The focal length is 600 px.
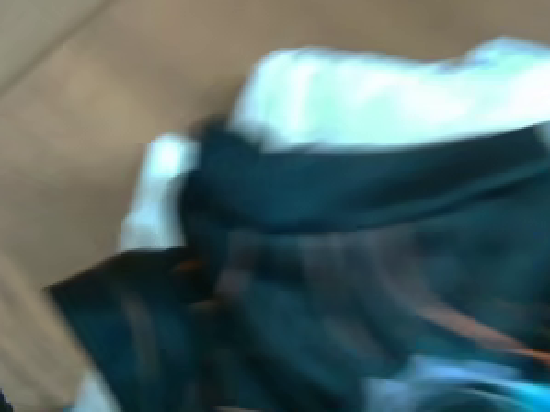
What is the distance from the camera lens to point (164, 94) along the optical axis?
0.294 meters

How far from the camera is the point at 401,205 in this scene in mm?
225

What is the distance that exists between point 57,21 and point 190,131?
8.2 centimetres

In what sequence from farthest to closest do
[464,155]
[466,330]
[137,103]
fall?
[137,103], [464,155], [466,330]

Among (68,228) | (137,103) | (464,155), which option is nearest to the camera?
(464,155)

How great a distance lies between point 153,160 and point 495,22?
19.7 cm

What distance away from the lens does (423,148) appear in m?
0.233

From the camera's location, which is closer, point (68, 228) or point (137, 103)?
point (68, 228)

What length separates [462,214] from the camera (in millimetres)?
222

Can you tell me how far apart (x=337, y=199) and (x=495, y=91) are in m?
0.081

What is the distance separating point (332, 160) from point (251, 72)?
88 mm

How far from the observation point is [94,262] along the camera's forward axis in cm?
26.7

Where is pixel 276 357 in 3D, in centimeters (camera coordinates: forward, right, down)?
(20.6, 0.1, 5.2)

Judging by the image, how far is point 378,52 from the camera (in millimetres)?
307

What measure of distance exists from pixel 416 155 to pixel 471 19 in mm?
129

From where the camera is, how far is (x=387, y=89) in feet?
0.818

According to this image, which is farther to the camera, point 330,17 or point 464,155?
point 330,17

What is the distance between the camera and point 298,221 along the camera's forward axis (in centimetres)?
22.6

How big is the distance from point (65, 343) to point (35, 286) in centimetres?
2.8

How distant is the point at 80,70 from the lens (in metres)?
0.296

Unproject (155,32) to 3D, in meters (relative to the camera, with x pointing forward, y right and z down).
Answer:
(0.304, -0.060, -0.088)

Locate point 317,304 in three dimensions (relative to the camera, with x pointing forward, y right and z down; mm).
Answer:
(215, 15, 35)

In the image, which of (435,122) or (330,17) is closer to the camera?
(435,122)
